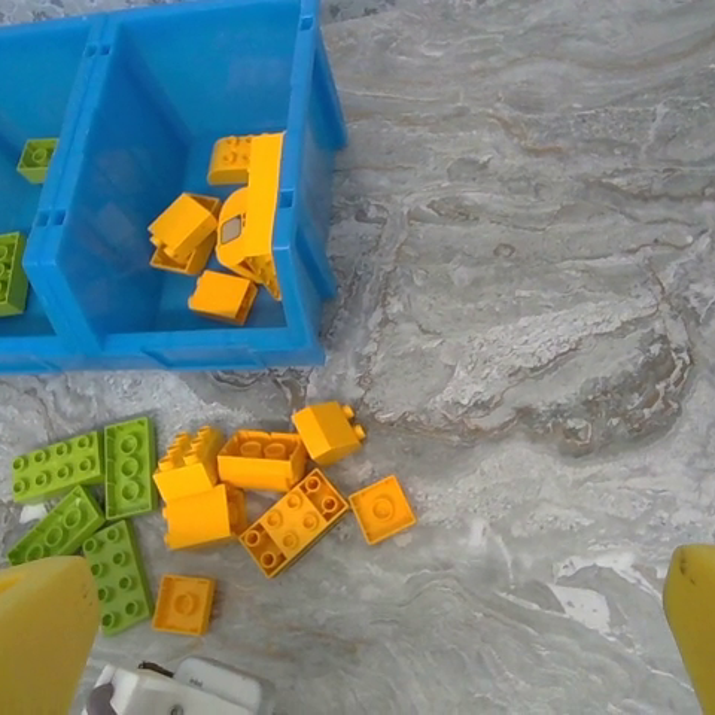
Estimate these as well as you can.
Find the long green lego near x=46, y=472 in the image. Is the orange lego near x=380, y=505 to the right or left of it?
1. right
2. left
1
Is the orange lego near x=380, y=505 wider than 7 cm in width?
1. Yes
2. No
2
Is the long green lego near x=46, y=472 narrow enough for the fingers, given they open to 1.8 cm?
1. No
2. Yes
1
